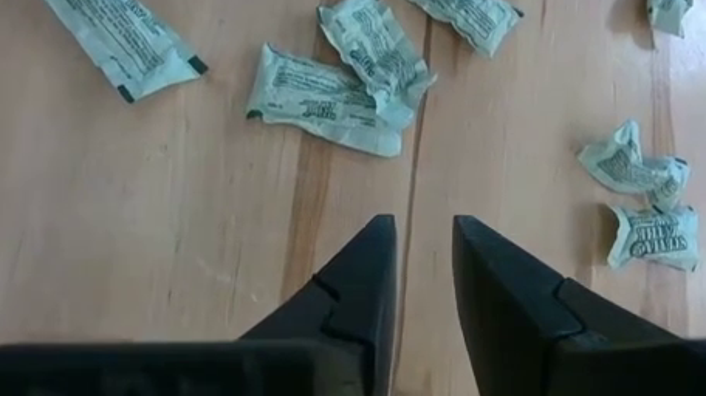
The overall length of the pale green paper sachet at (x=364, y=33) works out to 49mm.
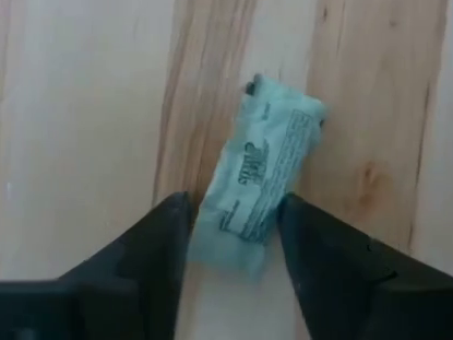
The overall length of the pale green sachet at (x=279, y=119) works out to 47mm.
